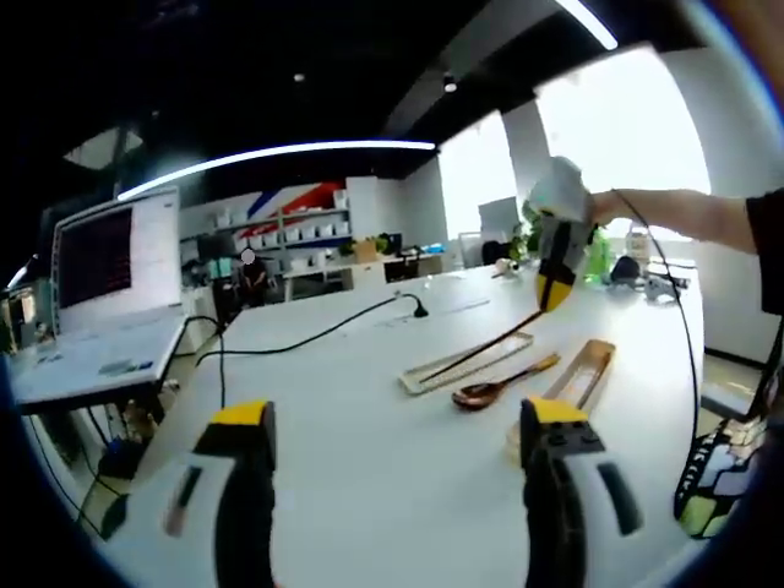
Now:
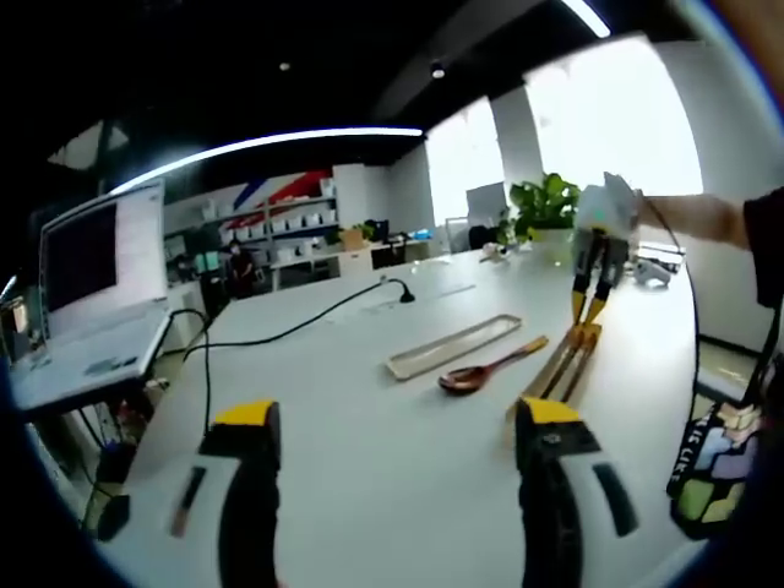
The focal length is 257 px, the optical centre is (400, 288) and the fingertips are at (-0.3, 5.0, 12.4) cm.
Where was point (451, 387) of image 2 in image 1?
[464, 403]
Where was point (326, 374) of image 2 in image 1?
[339, 386]
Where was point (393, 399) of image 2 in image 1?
[406, 413]
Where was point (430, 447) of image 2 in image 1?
[441, 460]
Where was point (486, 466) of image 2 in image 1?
[495, 478]
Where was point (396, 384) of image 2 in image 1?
[409, 398]
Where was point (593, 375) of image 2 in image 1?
[603, 391]
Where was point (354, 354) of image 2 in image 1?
[367, 368]
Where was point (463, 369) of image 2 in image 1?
[476, 385]
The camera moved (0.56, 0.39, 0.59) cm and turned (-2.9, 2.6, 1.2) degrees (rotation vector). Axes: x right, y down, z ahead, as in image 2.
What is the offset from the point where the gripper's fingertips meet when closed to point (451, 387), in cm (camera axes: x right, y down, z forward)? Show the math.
In image 1: (464, 403)
Lens distortion: small
Corrected for the turn = (464, 403) rotated by (2.9, -2.6, -1.2) degrees = (453, 385)
Parallax in x = 453 - 451 = 2 px, too small to triangulate
Estimated depth: about 24.9 cm
Right of the camera: about 5.3 cm
Down from the camera: about 10.3 cm
Offset = (right, down, depth) - fingertips = (5.3, 10.3, 24.9) - (-0.3, 5.0, 12.4) = (5.6, 5.3, 12.5) cm
Between the fingers? no
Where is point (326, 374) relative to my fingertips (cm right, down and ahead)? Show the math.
In image 1: (339, 386)
Lens distortion: small
Corrected for the turn = (339, 386) rotated by (2.9, -2.6, -1.2) degrees = (330, 374)
Parallax in x = 330 - 326 = 4 px, too small to triangulate
Estimated depth: about 32.4 cm
Right of the camera: about -10.0 cm
Down from the camera: about 11.6 cm
Offset = (right, down, depth) - fingertips = (-10.0, 11.6, 32.4) - (-0.3, 5.0, 12.4) = (-9.7, 6.6, 20.0) cm
Between the fingers? no
